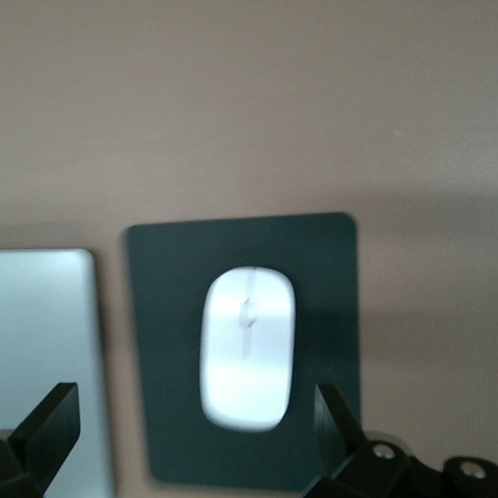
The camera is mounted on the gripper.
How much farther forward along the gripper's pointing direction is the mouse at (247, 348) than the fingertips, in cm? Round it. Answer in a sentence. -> Along where the gripper points, the separation between its tips and the mouse at (247, 348) is 11 cm.
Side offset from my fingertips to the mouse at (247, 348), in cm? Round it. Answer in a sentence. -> Centering the tool tip on the mouse at (247, 348) calls for a sideways translation of 3 cm to the right.
